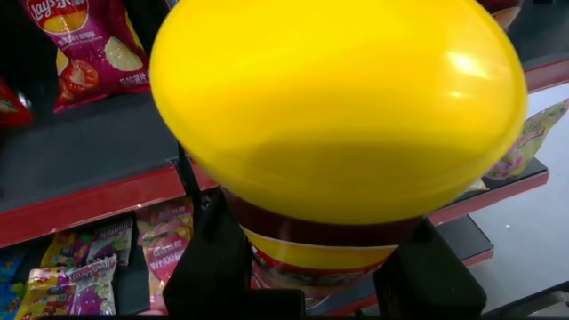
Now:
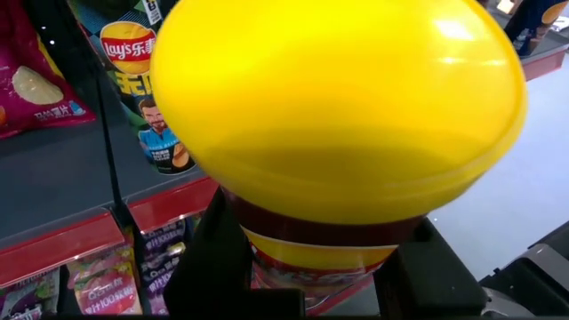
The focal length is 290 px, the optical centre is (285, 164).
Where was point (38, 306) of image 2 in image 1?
[114, 255]
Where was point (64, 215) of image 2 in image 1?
[137, 165]
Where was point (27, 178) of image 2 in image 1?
[110, 133]
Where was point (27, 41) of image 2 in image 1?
[117, 16]
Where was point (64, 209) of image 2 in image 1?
[137, 160]
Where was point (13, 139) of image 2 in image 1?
[102, 102]
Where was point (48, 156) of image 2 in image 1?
[127, 116]
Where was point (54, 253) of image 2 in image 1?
[127, 198]
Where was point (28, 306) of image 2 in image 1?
[107, 254]
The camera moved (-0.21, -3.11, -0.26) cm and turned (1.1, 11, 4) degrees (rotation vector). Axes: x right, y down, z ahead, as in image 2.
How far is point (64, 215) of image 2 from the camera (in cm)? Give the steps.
Same point in image 1: (137, 165)
Lens distortion: small
With the camera's turn undone = (137, 165) rotated by (-1.1, -11, -4) degrees = (59, 185)
Disparity in y = 185 − 215 = -30 px
Pixels from centre = 185 − 164 = 21 px
Depth = (focal length × move down − pixels from centre × move ahead) ÷ disparity = (290 × (-3.11) − 21 × (-0.26)) ÷ (-30) = (-901.9 − (-5.46)) ÷ (-30) = -896.44 ÷ (-30) = 29.9 cm
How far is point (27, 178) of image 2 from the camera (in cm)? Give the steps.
Same point in image 1: (110, 133)
Lens distortion: small
With the camera's turn undone = (110, 133) rotated by (-1.1, -11, -4) degrees = (21, 151)
Disparity in y = 151 − 178 = -27 px
Pixels from centre = 151 − 164 = -13 px
Depth = (focal length × move down − pixels from centre × move ahead) ÷ disparity = (290 × (-3.11) − (-13) × (-0.26)) ÷ (-27) = (-901.9 − 3.38) ÷ (-27) = -905.28 ÷ (-27) = 33.5 cm
